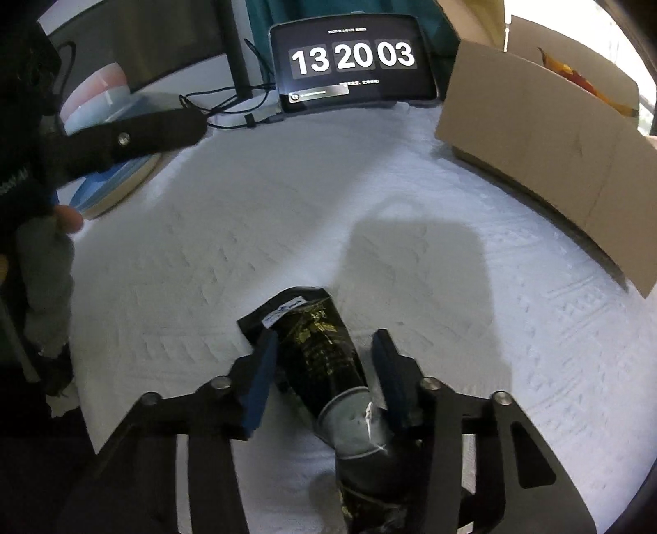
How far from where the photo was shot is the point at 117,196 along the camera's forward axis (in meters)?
0.238

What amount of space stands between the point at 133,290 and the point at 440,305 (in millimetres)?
227

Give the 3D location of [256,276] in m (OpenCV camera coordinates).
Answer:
(-0.044, 0.005, 0.160)

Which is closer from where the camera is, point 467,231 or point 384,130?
point 467,231

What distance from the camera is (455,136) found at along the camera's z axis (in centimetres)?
17.9

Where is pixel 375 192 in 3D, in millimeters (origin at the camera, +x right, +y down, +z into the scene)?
(42, -63, 199)

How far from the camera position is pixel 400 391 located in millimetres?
75

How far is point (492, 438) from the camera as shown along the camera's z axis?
50 millimetres

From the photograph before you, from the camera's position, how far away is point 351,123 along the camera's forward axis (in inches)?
11.38

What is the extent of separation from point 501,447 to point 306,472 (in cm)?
8.7

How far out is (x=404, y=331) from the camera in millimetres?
128

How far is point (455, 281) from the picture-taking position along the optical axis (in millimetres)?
143

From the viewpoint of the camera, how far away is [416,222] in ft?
0.574

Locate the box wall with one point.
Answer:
[534,135]

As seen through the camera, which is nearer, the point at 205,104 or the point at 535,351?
the point at 535,351

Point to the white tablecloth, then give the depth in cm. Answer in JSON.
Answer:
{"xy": [288, 196], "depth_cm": 20.6}

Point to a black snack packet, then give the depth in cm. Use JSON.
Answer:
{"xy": [316, 345], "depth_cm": 10.6}

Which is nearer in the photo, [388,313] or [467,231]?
[388,313]

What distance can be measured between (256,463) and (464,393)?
110mm

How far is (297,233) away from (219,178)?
0.434 ft
